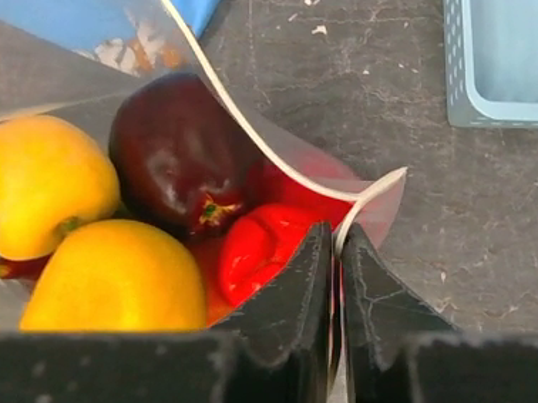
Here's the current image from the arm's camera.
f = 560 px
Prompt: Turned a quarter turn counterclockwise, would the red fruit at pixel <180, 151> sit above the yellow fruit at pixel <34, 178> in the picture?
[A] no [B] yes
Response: [B]

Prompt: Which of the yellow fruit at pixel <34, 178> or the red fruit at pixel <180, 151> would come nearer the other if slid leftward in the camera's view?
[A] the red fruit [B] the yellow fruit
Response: [A]

